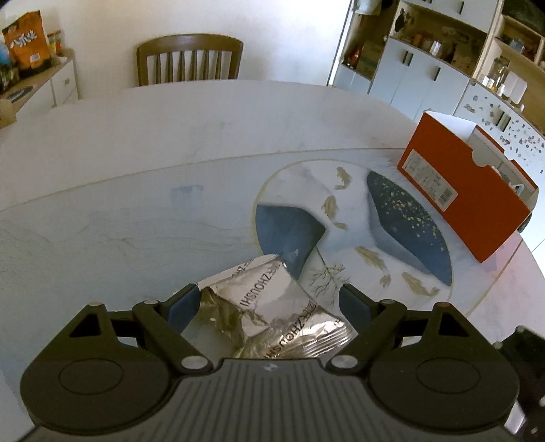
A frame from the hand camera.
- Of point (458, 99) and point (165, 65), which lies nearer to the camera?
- point (165, 65)
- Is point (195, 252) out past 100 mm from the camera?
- yep
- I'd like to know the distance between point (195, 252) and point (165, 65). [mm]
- 1043 mm
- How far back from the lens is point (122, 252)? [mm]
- 194 mm
